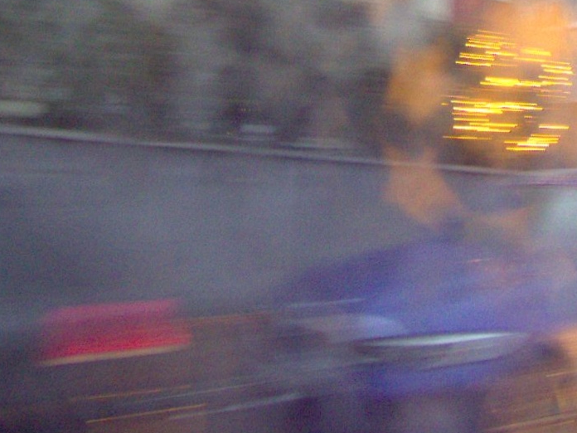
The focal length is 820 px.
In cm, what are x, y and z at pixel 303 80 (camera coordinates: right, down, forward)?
(12, -112, 693)

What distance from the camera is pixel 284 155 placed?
7.07 meters

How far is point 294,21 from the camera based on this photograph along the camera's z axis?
6.88 metres

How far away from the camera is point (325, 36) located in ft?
23.0

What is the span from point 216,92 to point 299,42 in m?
0.90

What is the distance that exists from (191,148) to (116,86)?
742mm

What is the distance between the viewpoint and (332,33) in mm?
7068

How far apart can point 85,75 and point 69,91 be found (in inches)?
6.9

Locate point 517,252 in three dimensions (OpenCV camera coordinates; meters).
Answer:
(1.23, 0.18, 4.38)

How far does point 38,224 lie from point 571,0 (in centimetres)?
2137

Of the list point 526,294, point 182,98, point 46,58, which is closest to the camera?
point 526,294

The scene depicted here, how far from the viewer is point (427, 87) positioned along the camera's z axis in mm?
7734

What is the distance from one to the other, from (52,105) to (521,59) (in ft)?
16.3

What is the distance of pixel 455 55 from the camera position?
779cm

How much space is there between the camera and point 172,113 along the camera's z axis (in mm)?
6780

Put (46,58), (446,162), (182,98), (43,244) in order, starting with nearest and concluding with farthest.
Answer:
(43,244) < (46,58) < (182,98) < (446,162)

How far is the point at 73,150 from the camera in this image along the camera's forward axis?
605 cm

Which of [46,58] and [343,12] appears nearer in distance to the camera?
[46,58]

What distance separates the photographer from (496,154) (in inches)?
342

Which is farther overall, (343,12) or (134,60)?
(343,12)

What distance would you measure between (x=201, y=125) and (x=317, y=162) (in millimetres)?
1078

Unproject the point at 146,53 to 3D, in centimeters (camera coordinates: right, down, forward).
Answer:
(-115, -127, 657)
